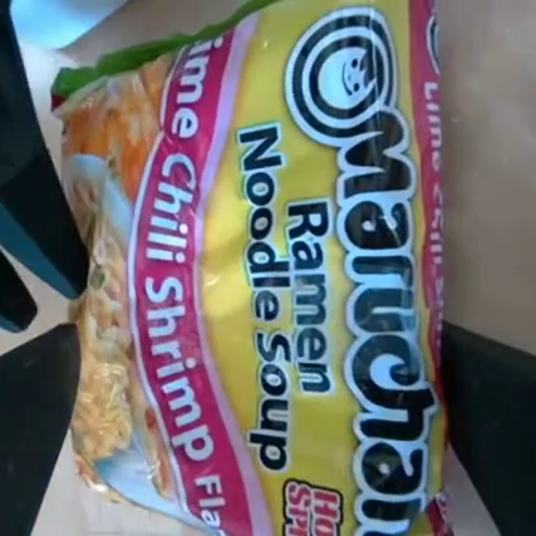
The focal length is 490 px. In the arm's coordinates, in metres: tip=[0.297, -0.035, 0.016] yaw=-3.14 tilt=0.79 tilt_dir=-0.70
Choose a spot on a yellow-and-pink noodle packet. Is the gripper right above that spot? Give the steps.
Yellow-and-pink noodle packet: at (295, 268)
Where the gripper would land: (251, 350)
Error right in the picture: about 0.018 m
Error up in the picture: about 0.016 m
Picture right, in the arm's axes = (cos(yaw), sin(yaw)) = (cos(-3.14), sin(-3.14)) = (-1.000, -0.002)
Picture up, in the arm's axes = (-sin(yaw), cos(yaw)) = (0.002, -1.000)
Move = error right * picture right + error up * picture up = 0.018 * (-1.000, -0.002) + 0.016 * (0.002, -1.000) = (-0.018, -0.016) m
Goal = tip + move = (0.297, -0.035) + (-0.018, -0.016) = (0.279, -0.051) m
Distance to move = sqrt((-0.018)^2 + (-0.016)^2) = 0.024 m
Lined up (within 0.02 m)? 0.024 >= 0.02, so no
